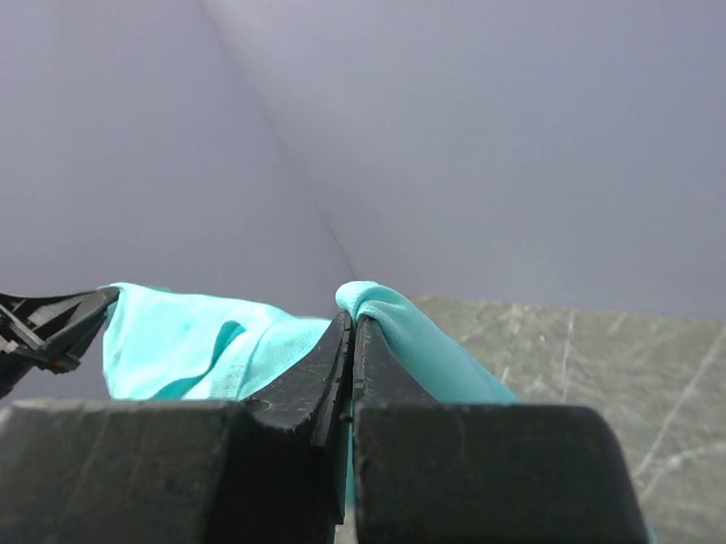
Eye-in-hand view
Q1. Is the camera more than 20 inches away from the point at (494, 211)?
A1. yes

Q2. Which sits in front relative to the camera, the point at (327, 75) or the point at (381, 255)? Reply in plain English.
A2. Checking the point at (327, 75) against the point at (381, 255), the one with less depth is the point at (327, 75).

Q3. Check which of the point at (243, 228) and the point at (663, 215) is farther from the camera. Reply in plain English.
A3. In terms of distance to the camera, between the point at (243, 228) and the point at (663, 215) the larger belongs to the point at (243, 228).

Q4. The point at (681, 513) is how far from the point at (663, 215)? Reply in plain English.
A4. Measured in 3D, the distance from the point at (663, 215) to the point at (681, 513) is 15.8 inches.

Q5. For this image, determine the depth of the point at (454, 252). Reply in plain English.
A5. In this image, the depth of the point at (454, 252) is roughly 37.8 inches.

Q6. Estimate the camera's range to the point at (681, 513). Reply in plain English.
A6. The estimated depth of the point at (681, 513) from the camera is 20.8 inches.

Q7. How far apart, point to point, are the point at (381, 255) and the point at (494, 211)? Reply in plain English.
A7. The real-world distance between the point at (381, 255) and the point at (494, 211) is approximately 14.1 inches.

